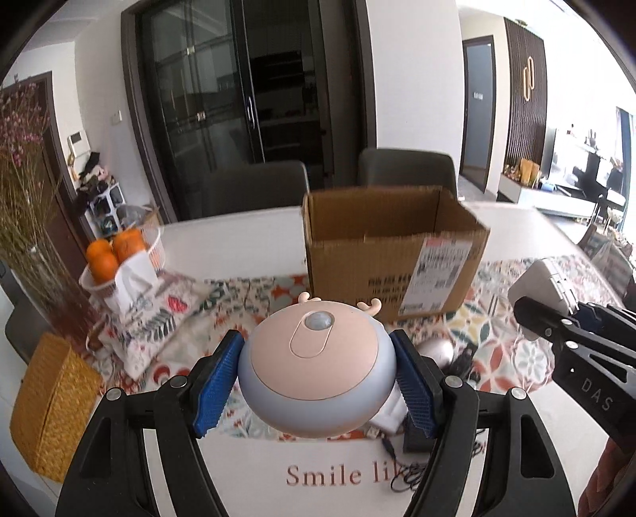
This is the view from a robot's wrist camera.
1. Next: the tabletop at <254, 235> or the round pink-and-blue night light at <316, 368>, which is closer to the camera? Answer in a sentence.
Comparing how far the tabletop at <254, 235> and the round pink-and-blue night light at <316, 368> are from the camera, the nearer is the round pink-and-blue night light.
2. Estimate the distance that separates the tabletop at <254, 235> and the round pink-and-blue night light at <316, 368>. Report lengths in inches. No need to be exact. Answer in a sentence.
In the real scene, the tabletop at <254, 235> and the round pink-and-blue night light at <316, 368> are separated by 21 in, point to point.
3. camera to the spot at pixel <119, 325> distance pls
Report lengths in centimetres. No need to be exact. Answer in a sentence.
The distance from the camera to the spot at pixel <119, 325> is 30 cm.
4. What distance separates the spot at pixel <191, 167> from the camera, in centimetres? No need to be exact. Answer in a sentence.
Looking through the camera, the spot at pixel <191, 167> is about 148 cm away.
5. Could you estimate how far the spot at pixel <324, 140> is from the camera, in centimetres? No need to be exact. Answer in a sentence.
From where the picture was taken, the spot at pixel <324, 140> is about 153 cm away.
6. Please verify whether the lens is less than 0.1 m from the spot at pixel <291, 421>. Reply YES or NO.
YES
